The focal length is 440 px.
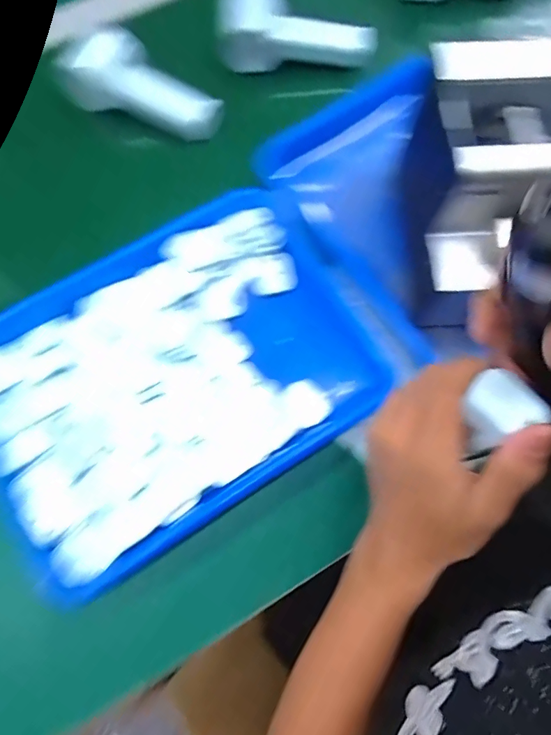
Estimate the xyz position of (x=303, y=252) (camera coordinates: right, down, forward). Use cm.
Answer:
(2.7, -11.2, 42.5)

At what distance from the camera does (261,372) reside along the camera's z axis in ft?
1.304

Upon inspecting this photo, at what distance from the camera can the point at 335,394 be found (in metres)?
0.392

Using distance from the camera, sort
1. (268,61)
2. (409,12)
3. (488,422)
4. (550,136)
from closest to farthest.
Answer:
(488,422) → (550,136) → (268,61) → (409,12)

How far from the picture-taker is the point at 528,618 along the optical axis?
0.245 meters

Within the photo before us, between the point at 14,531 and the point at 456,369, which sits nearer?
the point at 456,369

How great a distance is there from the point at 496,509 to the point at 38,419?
13.60 inches

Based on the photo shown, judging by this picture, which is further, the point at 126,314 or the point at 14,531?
the point at 126,314

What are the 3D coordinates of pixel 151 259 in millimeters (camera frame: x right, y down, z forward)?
(-115, -100, 406)

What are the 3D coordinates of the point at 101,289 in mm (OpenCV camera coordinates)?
(-164, -74, 414)

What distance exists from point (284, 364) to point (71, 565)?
235mm

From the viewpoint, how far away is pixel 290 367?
39.9cm

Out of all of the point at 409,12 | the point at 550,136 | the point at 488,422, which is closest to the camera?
the point at 488,422

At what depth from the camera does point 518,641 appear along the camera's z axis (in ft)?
0.762

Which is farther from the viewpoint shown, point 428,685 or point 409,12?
point 409,12

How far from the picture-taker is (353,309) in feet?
1.323

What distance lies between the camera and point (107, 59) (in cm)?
46.2

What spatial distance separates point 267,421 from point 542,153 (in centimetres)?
28.6

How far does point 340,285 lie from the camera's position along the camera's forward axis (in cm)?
41.0

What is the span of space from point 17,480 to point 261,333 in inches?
9.29

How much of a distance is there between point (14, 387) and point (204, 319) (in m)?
0.174

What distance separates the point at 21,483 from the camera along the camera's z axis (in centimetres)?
35.3

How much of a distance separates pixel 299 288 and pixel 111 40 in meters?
0.338
